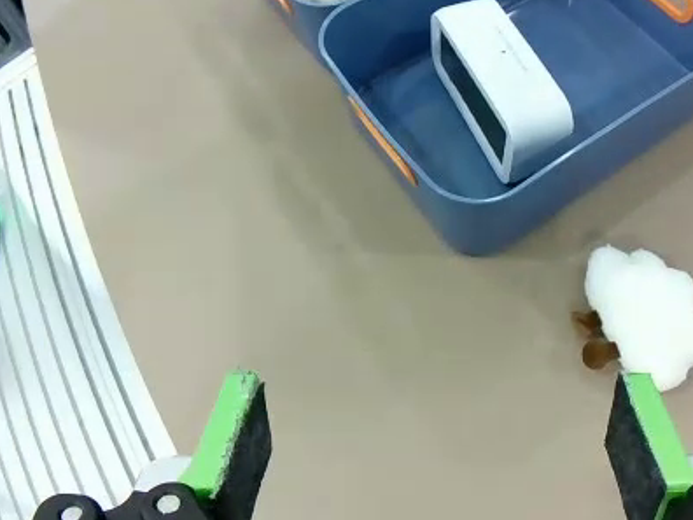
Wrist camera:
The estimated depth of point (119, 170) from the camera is 54.0 cm.
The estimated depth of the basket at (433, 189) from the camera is 37.3 cm.
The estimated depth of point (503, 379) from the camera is 40.6 cm.
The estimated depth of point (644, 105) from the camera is 35.9 cm.
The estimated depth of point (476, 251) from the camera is 43.1 cm.
